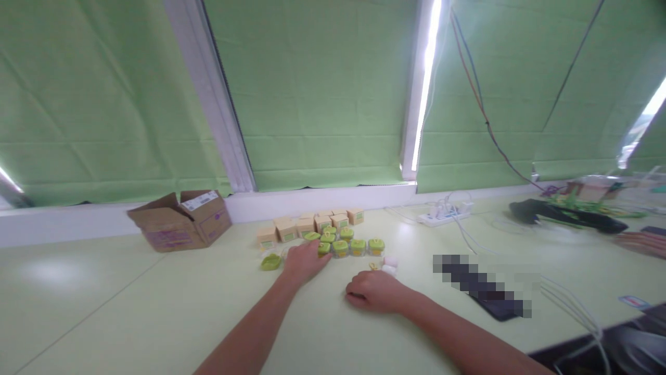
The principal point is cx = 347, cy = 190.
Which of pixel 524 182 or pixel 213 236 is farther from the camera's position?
pixel 524 182

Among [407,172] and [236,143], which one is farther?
[407,172]

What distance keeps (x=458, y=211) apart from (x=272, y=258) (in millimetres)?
697

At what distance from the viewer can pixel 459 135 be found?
75.8 centimetres

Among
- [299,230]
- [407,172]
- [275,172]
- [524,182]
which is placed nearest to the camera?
[299,230]

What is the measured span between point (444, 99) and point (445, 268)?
2.613 feet

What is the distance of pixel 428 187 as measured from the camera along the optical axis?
0.806 metres

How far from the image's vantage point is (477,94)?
702mm

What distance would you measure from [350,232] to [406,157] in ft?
1.867

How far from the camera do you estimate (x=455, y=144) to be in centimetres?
76.4

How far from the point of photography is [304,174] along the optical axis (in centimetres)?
76.8

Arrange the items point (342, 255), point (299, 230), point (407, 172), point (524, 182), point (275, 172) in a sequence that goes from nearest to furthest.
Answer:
point (342, 255) → point (299, 230) → point (275, 172) → point (407, 172) → point (524, 182)

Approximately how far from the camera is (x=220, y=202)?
64.9cm

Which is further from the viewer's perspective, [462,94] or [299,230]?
[462,94]

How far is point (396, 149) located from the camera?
2.728 ft

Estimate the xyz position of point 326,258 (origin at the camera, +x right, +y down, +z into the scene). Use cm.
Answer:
(-5.3, 23.1, 43.2)

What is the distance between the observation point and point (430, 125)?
714mm

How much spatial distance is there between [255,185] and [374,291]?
0.692 m

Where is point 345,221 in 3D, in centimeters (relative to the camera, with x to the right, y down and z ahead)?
(-0.6, 14.7, 59.3)

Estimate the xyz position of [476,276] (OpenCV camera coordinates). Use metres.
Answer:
(0.291, 0.259, 0.382)

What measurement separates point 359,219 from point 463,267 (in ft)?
1.177

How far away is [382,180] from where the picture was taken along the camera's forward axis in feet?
2.771

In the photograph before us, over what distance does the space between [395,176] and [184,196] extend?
88.5 centimetres
